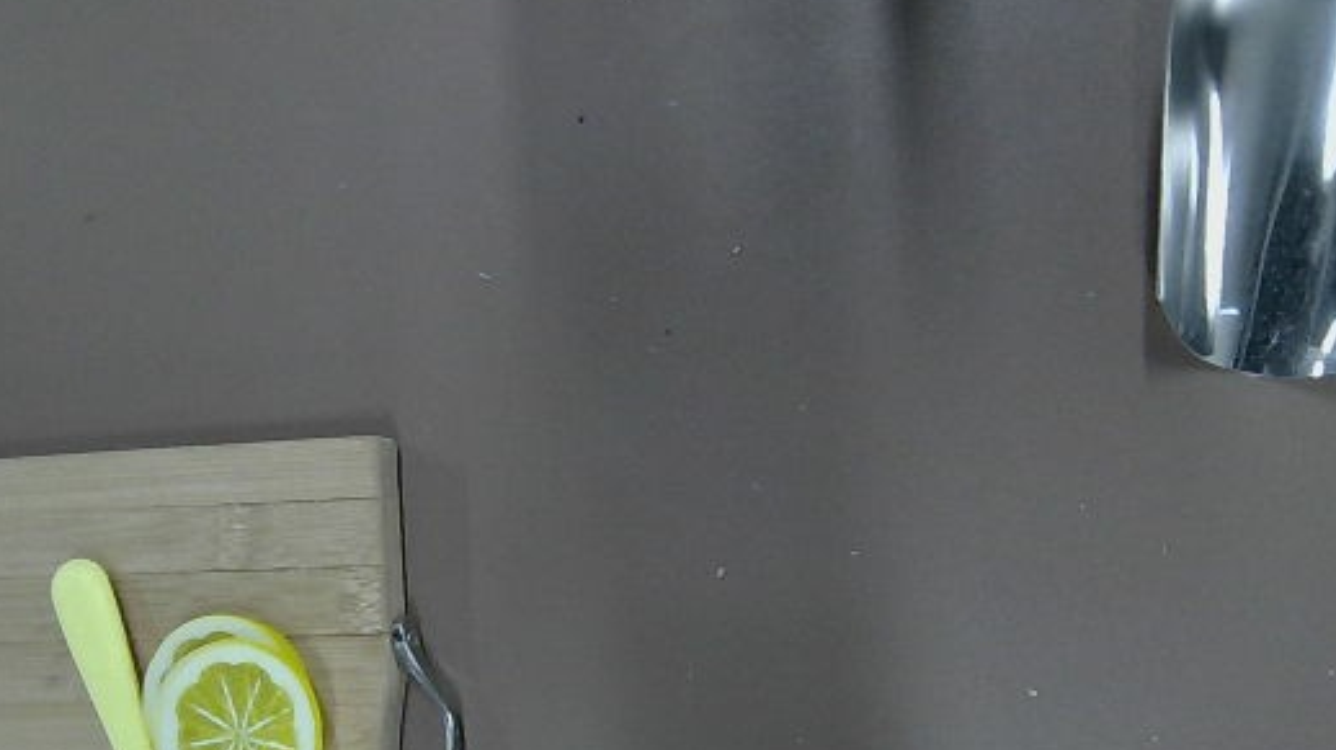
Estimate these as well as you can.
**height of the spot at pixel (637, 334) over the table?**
0.0 centimetres

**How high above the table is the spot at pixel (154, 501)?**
1.7 centimetres

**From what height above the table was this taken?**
37.8 centimetres

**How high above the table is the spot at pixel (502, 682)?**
0.0 centimetres

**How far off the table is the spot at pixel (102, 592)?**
2.3 centimetres

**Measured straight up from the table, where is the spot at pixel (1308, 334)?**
1.6 centimetres

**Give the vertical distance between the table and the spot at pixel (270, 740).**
3.3 centimetres

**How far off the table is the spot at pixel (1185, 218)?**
2.0 centimetres

